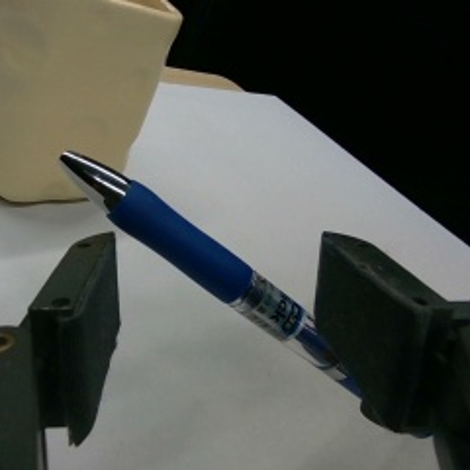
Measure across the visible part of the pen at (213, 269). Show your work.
Actual size ≈ 1.1 cm
Edge pixels: (202, 286), (227, 251)
Apparent size = √((227 − 202)² + (286 − 251)²) = 43 px
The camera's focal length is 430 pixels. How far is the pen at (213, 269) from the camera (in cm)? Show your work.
Distance from the camera = focal length × actual size ÷ apparent size = 430 × 1.1 ÷ 43 = 11.0 cm
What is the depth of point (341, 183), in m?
0.450
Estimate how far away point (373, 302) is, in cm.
8.3
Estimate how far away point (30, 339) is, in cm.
6.9
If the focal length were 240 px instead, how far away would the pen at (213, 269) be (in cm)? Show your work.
Distance from the camera = focal length × actual size ÷ apparent size = 240 × 1.1 ÷ 43 = 6.1 cm
